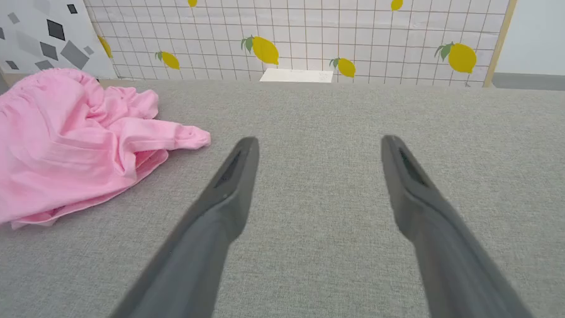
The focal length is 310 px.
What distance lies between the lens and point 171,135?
29.7 cm

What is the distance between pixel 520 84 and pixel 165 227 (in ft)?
3.742

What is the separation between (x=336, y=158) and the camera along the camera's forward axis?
0.301m

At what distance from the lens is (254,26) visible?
847 mm

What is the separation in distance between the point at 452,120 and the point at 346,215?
0.184 m

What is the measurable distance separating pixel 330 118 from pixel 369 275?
0.188 meters

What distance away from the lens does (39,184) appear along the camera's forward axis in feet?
0.873

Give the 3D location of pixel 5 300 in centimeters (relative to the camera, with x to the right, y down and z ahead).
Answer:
(-19.7, 10.1, 23.9)

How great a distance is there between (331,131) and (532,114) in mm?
236

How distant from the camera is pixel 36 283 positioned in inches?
9.69

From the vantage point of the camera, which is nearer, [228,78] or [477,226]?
[477,226]

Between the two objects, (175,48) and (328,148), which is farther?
(175,48)

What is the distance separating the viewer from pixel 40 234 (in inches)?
10.95

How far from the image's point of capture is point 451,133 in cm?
31.5

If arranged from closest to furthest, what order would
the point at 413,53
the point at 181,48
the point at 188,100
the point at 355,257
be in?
the point at 355,257
the point at 188,100
the point at 413,53
the point at 181,48

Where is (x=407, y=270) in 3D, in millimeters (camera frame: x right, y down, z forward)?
(85, 76, 215)

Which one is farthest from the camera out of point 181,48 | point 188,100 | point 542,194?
point 181,48

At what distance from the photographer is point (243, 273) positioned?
0.229m

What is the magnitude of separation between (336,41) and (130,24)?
2.026ft

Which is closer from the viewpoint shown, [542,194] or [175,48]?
[542,194]

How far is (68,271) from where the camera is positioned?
250 millimetres

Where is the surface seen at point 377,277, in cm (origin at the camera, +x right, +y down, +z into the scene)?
(6.4, 7.9, 21.5)

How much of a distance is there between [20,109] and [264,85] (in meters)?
0.267
